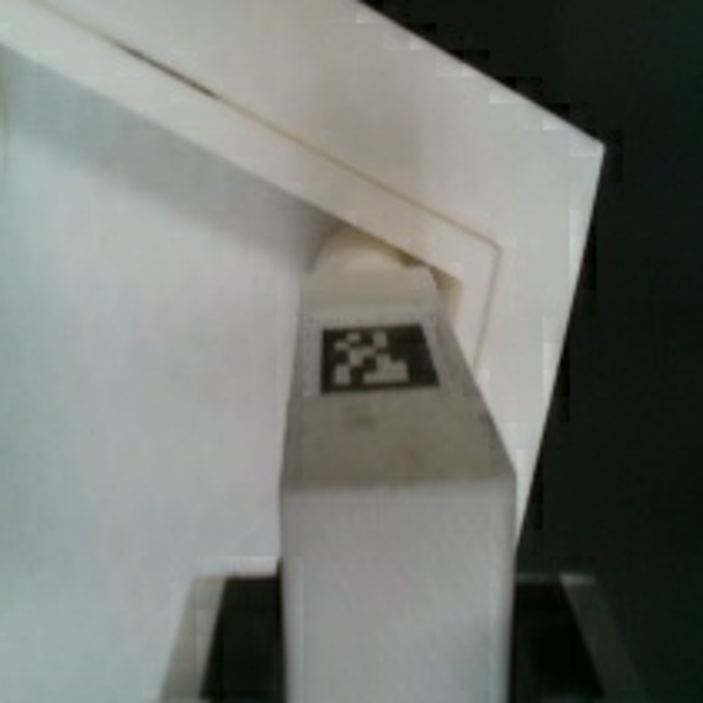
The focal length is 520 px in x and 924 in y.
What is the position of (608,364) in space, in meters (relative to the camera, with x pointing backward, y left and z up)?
(-0.168, -0.082, -0.002)

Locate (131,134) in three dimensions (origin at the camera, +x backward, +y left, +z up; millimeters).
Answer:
(-145, 60, 33)

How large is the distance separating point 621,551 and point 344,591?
146mm

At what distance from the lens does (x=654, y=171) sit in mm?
159

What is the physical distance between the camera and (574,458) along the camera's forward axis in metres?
0.17

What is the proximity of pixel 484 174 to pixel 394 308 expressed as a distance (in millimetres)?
39

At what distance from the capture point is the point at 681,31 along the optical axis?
6.01 inches

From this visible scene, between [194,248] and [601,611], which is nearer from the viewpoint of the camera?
[601,611]

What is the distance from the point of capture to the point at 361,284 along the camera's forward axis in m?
0.11

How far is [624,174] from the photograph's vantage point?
0.16m

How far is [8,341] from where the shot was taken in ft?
0.50

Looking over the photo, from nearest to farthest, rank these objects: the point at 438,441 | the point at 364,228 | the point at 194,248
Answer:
the point at 438,441 < the point at 364,228 < the point at 194,248

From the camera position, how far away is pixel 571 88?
0.15 meters

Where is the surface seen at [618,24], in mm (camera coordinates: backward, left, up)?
(-151, -77, 53)

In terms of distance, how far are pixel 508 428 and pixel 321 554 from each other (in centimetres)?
8.5

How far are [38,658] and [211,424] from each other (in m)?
0.07

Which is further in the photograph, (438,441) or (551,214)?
(551,214)

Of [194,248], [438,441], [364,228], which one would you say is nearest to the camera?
[438,441]

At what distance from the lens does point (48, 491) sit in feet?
0.53

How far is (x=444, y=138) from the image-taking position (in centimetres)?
12.6

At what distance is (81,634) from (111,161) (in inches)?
3.36

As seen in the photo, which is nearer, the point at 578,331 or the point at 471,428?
the point at 471,428

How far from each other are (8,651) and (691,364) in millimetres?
225
